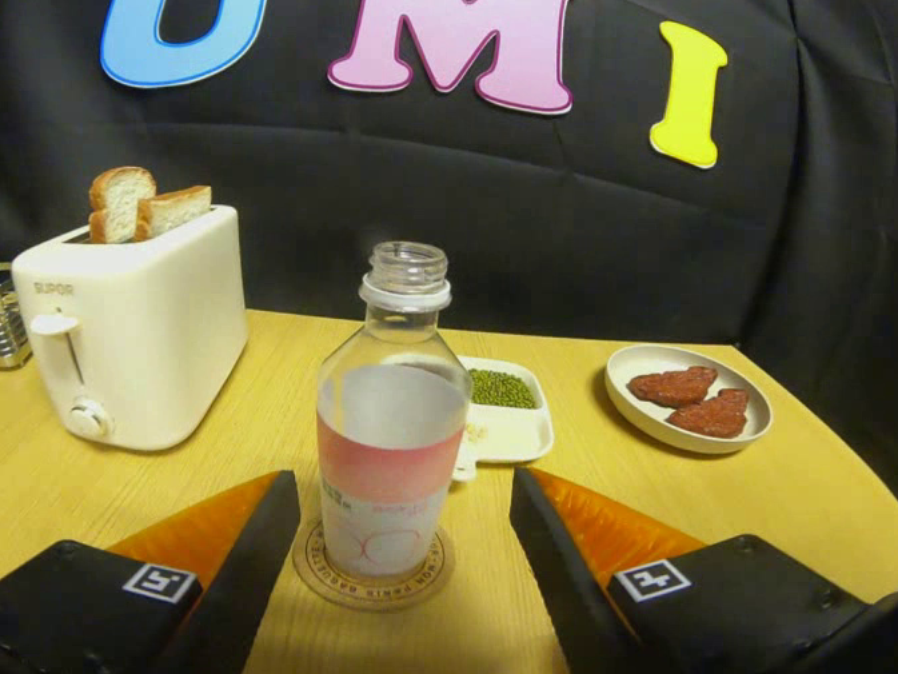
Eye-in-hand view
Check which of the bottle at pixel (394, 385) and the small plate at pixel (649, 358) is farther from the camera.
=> small plate
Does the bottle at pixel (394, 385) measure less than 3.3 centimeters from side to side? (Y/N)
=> N
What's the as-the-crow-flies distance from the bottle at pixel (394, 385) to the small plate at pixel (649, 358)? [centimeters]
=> 43.9
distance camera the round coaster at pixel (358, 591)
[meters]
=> 0.180
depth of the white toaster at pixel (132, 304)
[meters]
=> 0.215
